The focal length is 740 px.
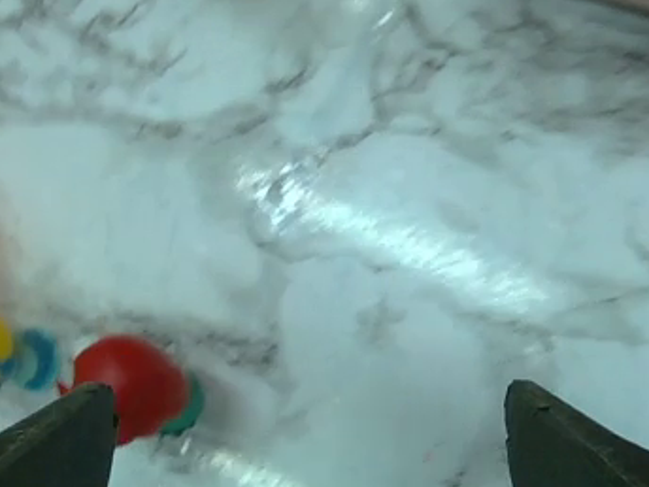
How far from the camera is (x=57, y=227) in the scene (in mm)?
295

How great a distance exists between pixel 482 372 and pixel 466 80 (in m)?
0.098

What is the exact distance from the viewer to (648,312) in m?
0.216

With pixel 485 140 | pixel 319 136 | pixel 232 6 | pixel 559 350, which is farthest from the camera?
pixel 232 6

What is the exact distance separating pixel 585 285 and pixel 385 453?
3.19 inches

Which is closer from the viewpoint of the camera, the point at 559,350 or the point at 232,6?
the point at 559,350

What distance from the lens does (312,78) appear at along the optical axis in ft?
0.891

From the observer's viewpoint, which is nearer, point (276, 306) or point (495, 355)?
point (495, 355)

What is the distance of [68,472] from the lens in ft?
0.394

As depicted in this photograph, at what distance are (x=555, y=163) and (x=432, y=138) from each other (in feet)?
0.135

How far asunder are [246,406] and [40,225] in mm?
117

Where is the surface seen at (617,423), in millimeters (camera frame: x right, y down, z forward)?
(86, 53, 211)

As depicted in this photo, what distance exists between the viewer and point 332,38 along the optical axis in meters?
0.273

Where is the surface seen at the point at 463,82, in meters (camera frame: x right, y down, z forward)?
(0.047, -0.054, 0.252)

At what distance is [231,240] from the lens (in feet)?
0.878

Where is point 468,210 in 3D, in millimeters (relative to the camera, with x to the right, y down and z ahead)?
(47, -10, 241)

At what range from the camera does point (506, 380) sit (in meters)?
0.225

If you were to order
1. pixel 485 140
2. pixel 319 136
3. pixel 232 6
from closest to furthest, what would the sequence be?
1. pixel 485 140
2. pixel 319 136
3. pixel 232 6

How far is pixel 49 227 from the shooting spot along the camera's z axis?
29.6 cm

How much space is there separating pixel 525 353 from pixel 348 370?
57 millimetres

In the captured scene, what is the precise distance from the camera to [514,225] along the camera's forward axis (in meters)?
0.235

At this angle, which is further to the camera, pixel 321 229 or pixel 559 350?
pixel 321 229

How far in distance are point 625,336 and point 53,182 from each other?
0.221 m
